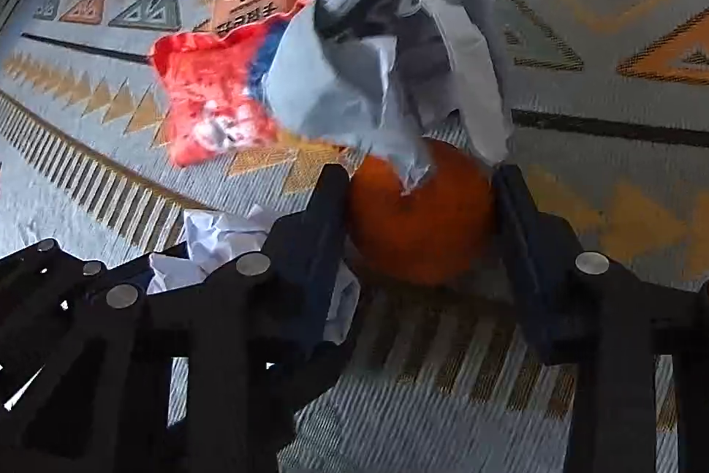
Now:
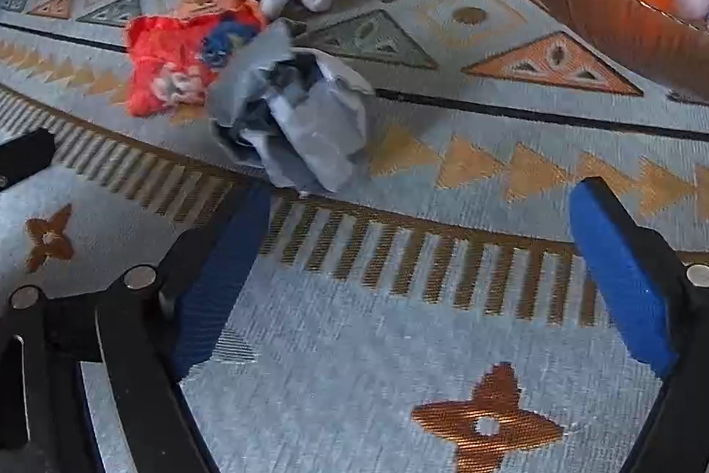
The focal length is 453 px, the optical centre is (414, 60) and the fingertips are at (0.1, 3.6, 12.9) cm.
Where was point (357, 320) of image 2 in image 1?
[503, 453]
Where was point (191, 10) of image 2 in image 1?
[231, 9]
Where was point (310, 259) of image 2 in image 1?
[440, 375]
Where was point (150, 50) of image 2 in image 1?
[183, 84]
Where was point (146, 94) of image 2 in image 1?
[190, 143]
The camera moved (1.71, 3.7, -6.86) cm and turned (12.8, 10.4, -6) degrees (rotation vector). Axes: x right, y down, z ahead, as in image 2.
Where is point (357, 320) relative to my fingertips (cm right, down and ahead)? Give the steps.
Same point in image 1: (503, 453)
Lens distortion: too large to triangulate
Estimated depth ≈ 13.2 cm
Right of the camera ≈ -1.9 cm
Down from the camera ≈ 8.6 cm
Offset = (right, down, depth) - fingertips = (-1.9, 8.6, 13.2) - (0.1, 3.6, 12.9) = (-2.0, 5.0, 0.3) cm
Between the fingers? no
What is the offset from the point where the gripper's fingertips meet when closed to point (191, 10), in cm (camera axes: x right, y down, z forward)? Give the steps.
Same point in image 1: (231, 9)
Lens distortion: large, but it mostly cancels out here
Corrected for the turn = (231, 9) rotated by (-12.8, -10.4, 6) degrees = (129, 85)
Shift in y = 85 - 10 = 75 px
Pixels from centre = 85 - 60 = 25 px
Depth = (focal length * move down - pixels from centre * move ahead) / shift = (453 * 3.7 - 25 * (-6.86)) / 75 = (1676.1 - (-171.5)) / 75 = 1847.6 / 75 = 24.6 cm
Right of the camera ≈ -13.2 cm
Down from the camera ≈ -3.0 cm
Offset = (right, down, depth) - fingertips = (-13.2, -3.0, 24.6) - (0.1, 3.6, 12.9) = (-13.3, -6.6, 11.7) cm
Between the fingers? no
